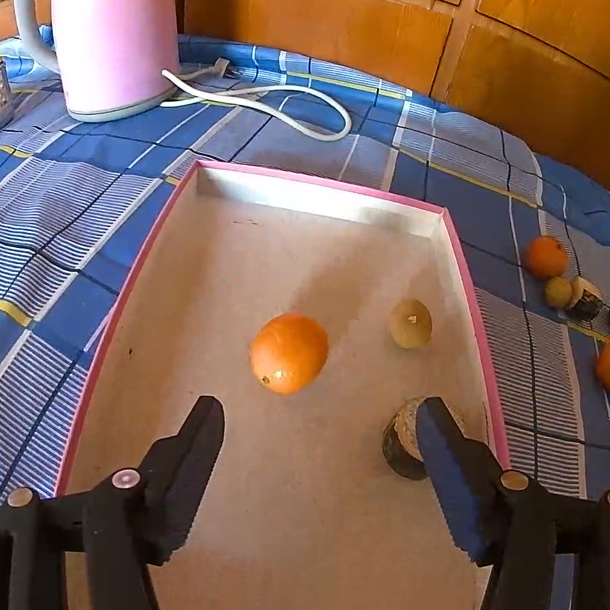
Q: Hey, which is nearer the camera, the orange or the blue checked tablecloth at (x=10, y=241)?
A: The orange.
Q: The orange: how wide?
A: Approximately 4 centimetres.
Q: Measure how far the small pale yellow fruit at (x=411, y=323) and the orange at (x=289, y=352) are from each other.
A: Approximately 8 centimetres.
Q: what is distance of the shallow rectangular tray to the camera
A: Approximately 24 centimetres.
Q: Could you estimate how far the small pale yellow fruit is from the camera?
A: Approximately 20 centimetres.
